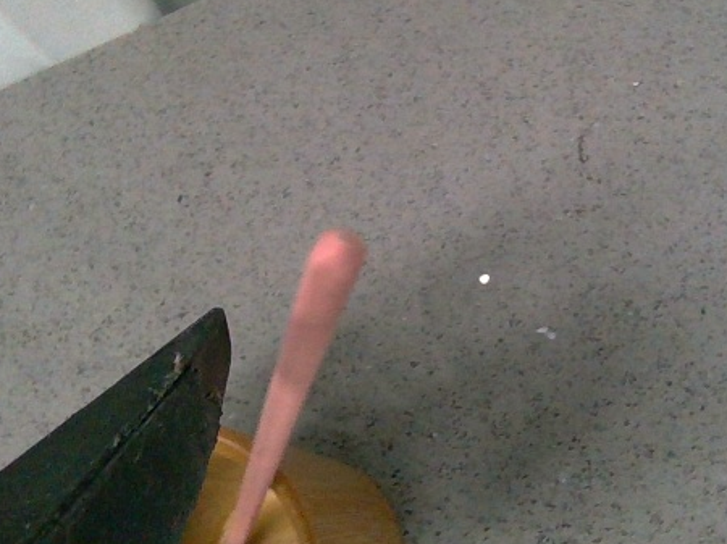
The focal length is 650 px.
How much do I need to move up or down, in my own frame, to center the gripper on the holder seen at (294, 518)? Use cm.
I'd say 7.6 centimetres down.
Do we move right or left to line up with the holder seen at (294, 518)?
Left, judging by the image.
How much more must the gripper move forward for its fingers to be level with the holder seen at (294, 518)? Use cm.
About 1.6 centimetres along the axis.
